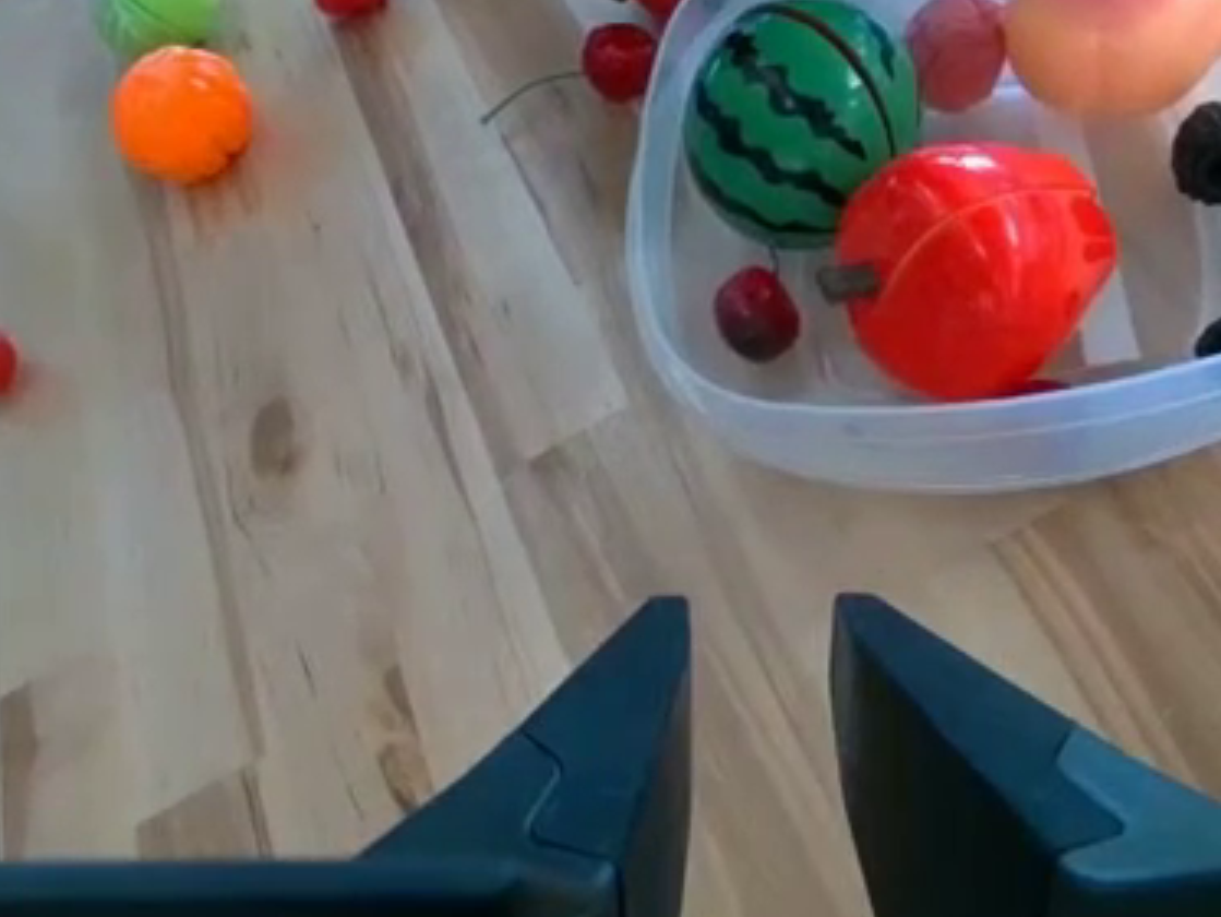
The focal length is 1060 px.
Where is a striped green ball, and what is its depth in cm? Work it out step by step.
Pixel: (806, 116)
Edges: (716, 207), (876, 24)
Apparent size = sqrt((876 - 716)^2 + (207 - 24)^2) = 243 px
Physical size: about 6.2 cm
Depth = focal length * physical size / apparent size = 1060 * 6.2 / 243 = 27.0 cm
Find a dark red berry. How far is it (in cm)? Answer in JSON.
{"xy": [751, 316], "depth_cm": 28.6}
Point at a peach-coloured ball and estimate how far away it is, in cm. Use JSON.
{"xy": [1127, 14], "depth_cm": 25.5}
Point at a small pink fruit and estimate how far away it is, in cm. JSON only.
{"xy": [954, 44], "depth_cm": 30.0}
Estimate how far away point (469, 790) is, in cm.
6.5
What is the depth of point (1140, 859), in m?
0.058
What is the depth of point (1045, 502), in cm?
25.5
